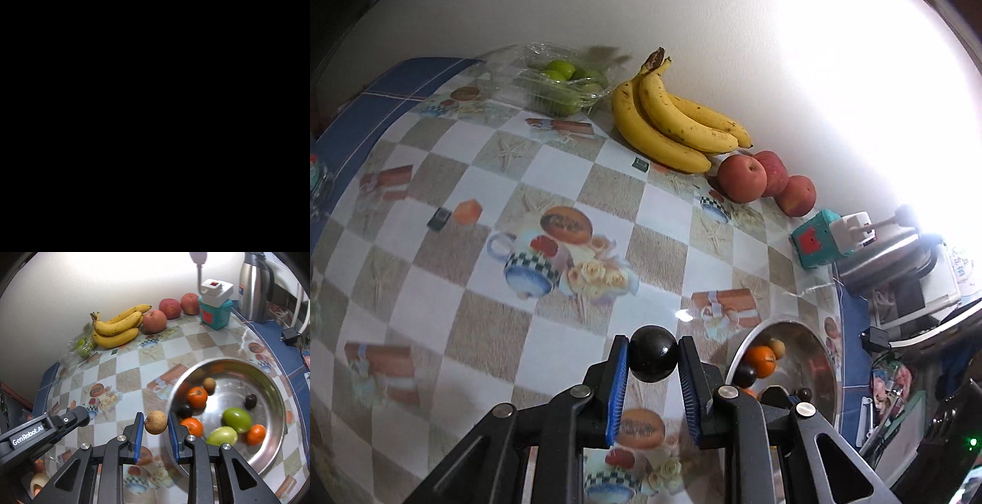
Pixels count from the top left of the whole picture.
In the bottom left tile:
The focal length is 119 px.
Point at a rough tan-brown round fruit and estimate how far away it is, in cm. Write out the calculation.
Position in the image: (156, 422)
Opposite edges: (155, 410), (155, 435)
Size in pixels = 435 - 410 = 25 px
Actual size ≈ 2.6 cm
Distance = focal length * actual size / size in pixels = 119 * 2.6 / 25 = 12.4 cm
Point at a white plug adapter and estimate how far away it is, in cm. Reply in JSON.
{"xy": [216, 292], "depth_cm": 16.9}
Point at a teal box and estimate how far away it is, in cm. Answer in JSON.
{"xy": [216, 314], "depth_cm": 23.4}
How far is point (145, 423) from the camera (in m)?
0.120
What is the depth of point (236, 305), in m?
0.317
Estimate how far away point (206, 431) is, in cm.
18.1
